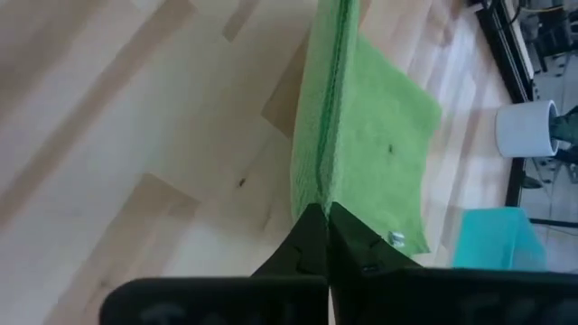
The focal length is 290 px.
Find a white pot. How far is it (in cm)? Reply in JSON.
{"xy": [522, 118], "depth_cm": 50.6}
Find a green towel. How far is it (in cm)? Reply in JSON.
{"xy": [368, 116], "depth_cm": 27.9}
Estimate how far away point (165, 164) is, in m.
0.164
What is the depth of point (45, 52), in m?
0.131
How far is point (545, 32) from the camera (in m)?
3.453
